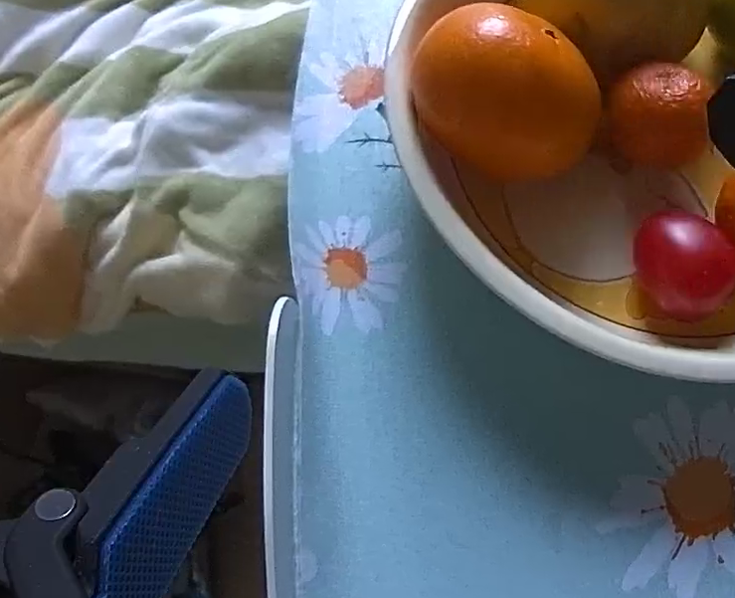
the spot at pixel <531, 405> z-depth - 17.3 centimeters
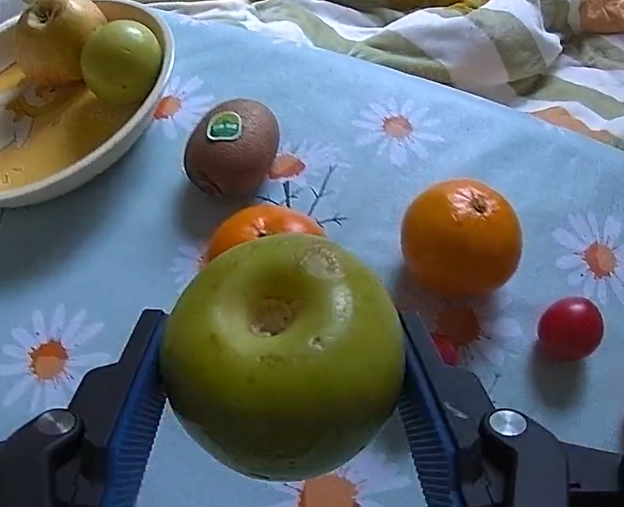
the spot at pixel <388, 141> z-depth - 30.1 centimeters
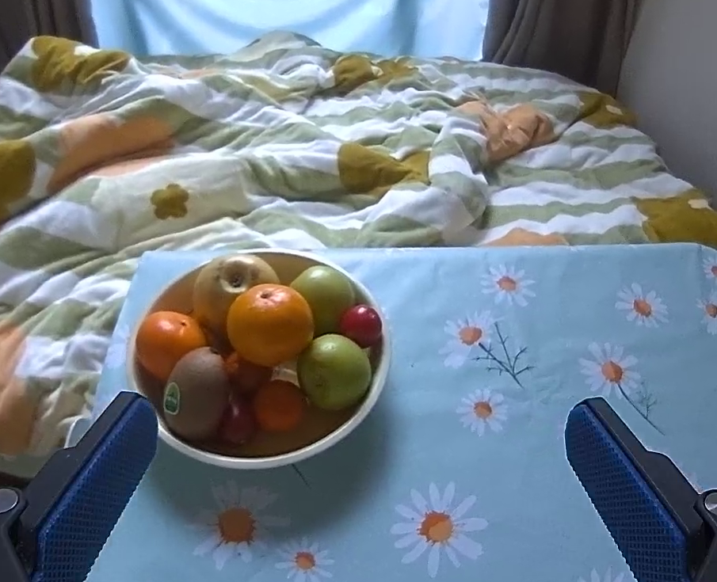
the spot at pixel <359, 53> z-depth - 126.0 centimeters
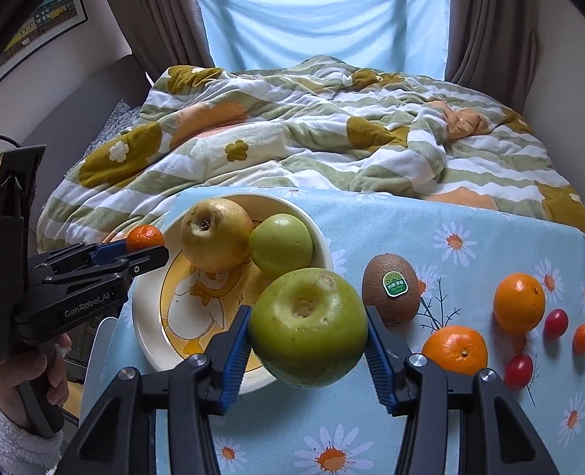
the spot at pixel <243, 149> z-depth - 62.7 centimeters
